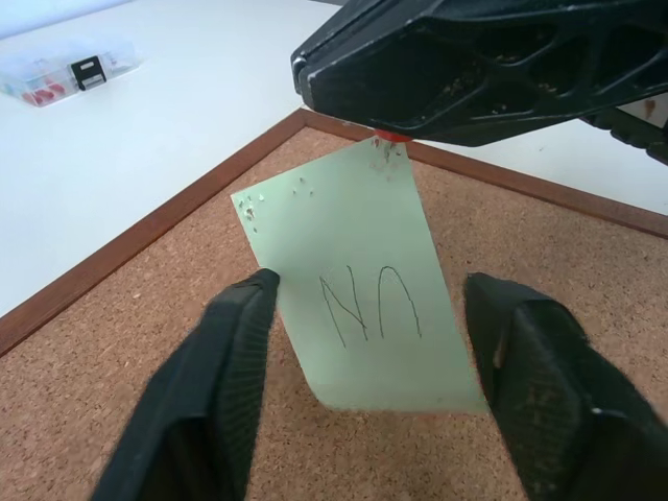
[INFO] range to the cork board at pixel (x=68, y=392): 0.156 metres.
